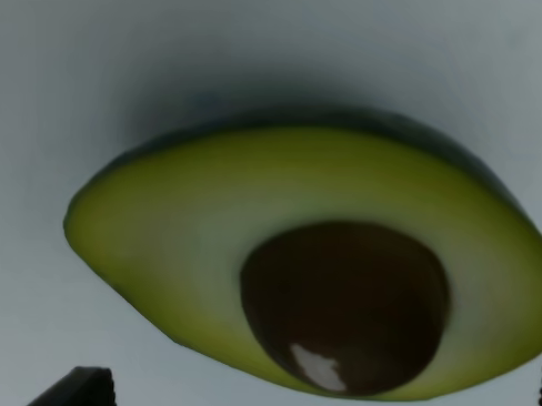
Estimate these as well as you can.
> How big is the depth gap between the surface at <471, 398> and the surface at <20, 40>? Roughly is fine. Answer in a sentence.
Seen from the camera, the surface at <471, 398> lies further off than the surface at <20, 40> by about 2 in.
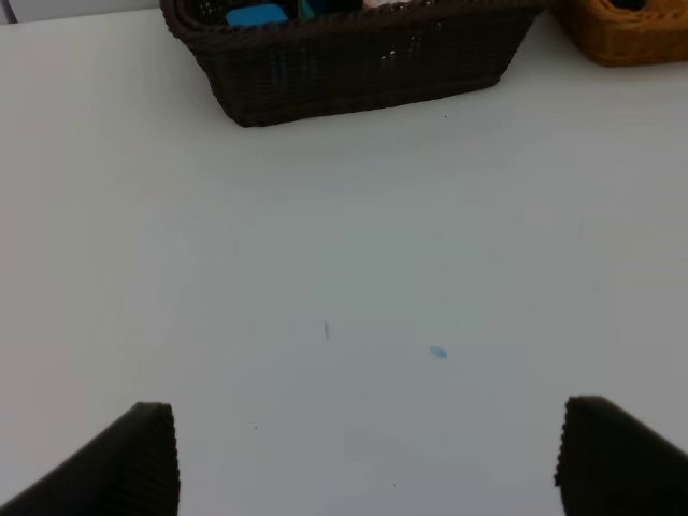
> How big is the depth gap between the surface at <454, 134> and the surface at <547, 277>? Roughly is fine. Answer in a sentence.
Seen from the camera, the surface at <454, 134> lies further off than the surface at <547, 277> by about 4 in.
